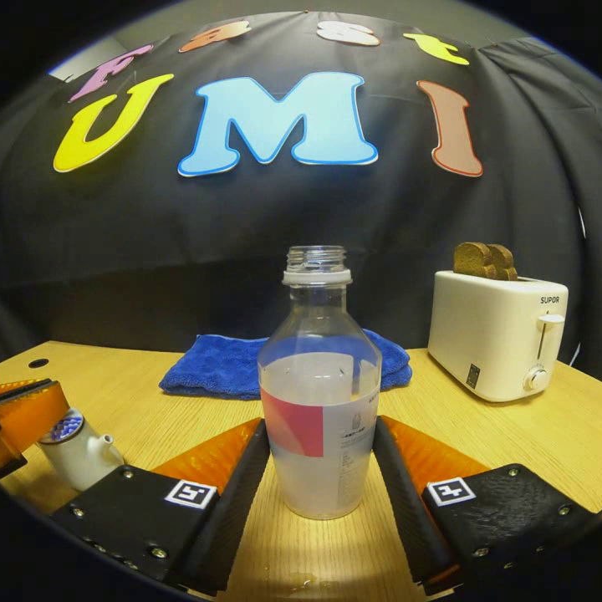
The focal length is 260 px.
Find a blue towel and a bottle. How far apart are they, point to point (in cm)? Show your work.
Blue towel: pixel (214, 370), depth: about 33.4 cm
Bottle: pixel (318, 356), depth: about 10.1 cm
Offset in the image plane: about 16.2 cm
Depth offset = 33.4 - 10.1 = 23.3 cm
Straight-line distance = sqrt(offset in the image plane^2 + depth offset^2) = sqrt(16.2^2 + 23.3^2) = 28.4 cm
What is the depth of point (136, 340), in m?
0.439
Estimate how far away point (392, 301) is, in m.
0.470
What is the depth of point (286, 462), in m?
0.111
